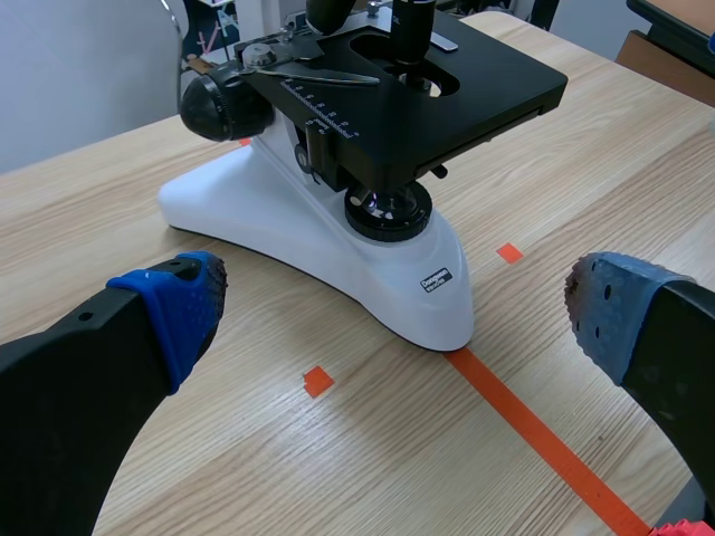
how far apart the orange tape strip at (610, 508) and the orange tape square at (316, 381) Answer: My estimate is 21.1 centimeters.
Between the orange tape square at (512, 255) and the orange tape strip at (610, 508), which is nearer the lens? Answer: The orange tape strip, I think.
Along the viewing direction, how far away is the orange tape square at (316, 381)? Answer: It's 32.7 centimeters away.
